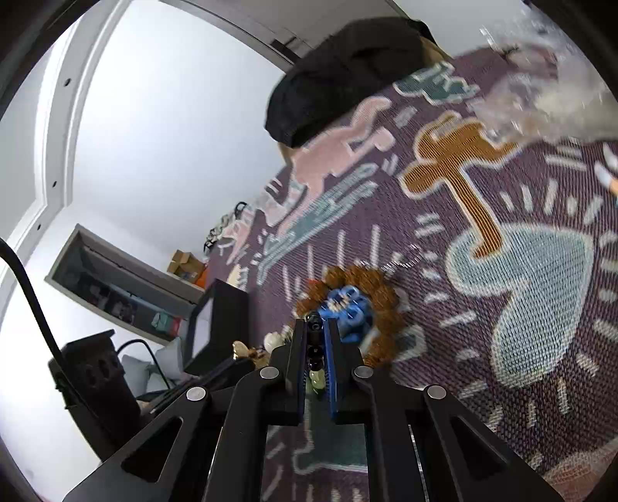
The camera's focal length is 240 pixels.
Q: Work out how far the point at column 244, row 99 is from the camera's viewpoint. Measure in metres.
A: About 1.249 metres from the camera.
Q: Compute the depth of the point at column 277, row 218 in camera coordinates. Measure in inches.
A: The depth is 16.5 inches.
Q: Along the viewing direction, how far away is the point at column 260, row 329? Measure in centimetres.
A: The depth is 29.3 centimetres.
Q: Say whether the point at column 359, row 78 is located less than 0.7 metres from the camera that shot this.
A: yes
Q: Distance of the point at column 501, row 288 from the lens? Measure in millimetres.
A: 112 millimetres, roughly.
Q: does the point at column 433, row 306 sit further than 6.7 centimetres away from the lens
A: yes
